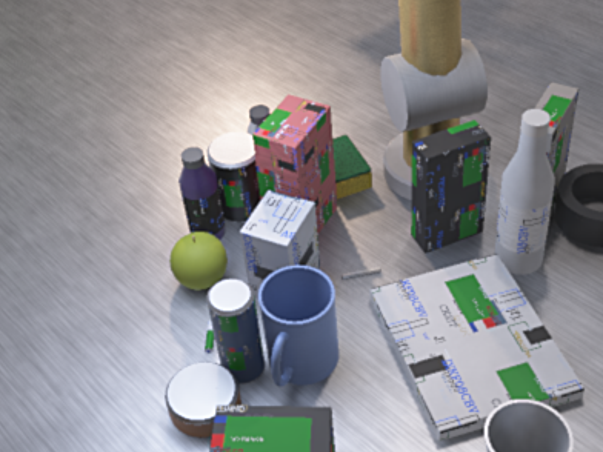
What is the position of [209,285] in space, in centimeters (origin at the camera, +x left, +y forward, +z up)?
(11.8, 118.0, -7.6)

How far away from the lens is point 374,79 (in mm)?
1500

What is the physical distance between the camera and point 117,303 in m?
1.20

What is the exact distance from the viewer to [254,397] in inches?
42.59

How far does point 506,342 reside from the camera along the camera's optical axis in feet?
3.57

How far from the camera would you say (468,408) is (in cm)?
102.9

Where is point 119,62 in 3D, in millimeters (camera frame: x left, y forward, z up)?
(321, 1592, 288)

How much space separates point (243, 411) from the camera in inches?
38.40

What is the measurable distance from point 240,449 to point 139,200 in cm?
50.4

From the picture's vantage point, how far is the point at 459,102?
1186mm

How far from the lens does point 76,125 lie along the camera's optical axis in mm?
1474

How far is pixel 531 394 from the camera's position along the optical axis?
103.6 centimetres

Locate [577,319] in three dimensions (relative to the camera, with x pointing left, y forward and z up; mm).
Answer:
(-331, 1131, -111)
